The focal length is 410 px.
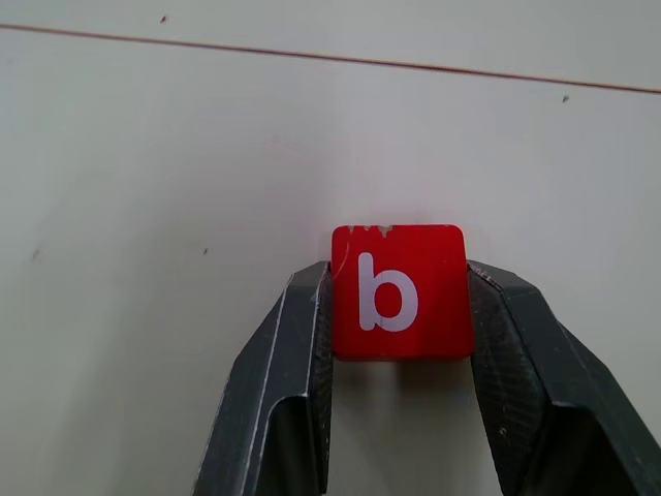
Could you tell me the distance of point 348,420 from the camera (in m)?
0.094

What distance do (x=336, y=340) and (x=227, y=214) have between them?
0.050m

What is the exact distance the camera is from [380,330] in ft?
0.305

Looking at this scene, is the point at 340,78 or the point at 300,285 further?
the point at 340,78

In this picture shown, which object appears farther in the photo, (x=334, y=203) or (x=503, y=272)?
(x=334, y=203)

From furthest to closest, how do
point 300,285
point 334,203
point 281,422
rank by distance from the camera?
point 334,203
point 300,285
point 281,422

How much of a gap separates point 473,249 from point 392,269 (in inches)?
1.14

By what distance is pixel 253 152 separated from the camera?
126 millimetres

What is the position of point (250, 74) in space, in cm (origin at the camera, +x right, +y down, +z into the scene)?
(-2.6, -5.9, 13.9)

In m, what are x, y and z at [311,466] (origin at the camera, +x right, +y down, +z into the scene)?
(-0.002, 0.037, 0.068)

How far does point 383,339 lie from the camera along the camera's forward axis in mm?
92

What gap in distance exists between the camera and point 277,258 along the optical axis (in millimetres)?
113

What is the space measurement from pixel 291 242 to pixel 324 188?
0.019m

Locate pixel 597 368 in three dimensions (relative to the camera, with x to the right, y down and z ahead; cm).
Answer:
(4.2, 1.8, 6.2)

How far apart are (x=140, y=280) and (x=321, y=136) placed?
0.068m

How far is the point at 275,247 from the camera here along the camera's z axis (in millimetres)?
114

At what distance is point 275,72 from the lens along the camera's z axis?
5.45 inches

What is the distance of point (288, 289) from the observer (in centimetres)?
8.2

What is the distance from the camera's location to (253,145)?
127 millimetres

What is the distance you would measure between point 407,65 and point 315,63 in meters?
0.032

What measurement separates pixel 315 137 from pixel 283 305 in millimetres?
68

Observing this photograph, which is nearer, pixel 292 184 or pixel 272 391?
pixel 272 391

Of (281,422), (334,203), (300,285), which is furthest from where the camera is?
(334,203)
